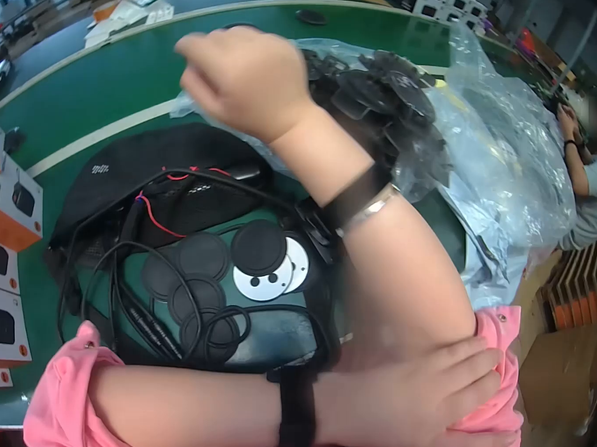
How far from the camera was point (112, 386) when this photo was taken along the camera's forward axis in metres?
0.123

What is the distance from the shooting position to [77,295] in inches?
9.24

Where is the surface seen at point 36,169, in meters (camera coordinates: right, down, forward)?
(-0.411, -0.101, 0.274)

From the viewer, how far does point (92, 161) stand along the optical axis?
0.262 m

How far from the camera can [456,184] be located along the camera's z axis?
0.361 meters

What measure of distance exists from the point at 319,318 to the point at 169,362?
16.1 centimetres

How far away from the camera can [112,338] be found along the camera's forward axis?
208 mm

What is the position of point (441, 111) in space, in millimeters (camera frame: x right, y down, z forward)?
(233, -179, 362)

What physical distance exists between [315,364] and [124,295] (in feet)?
0.706

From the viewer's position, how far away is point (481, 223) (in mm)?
339

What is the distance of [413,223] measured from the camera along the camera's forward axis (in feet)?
0.630

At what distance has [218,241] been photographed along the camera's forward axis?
29.0 centimetres

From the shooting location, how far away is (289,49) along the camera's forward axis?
0.171 meters

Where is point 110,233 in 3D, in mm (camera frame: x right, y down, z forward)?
(-219, 9, 264)
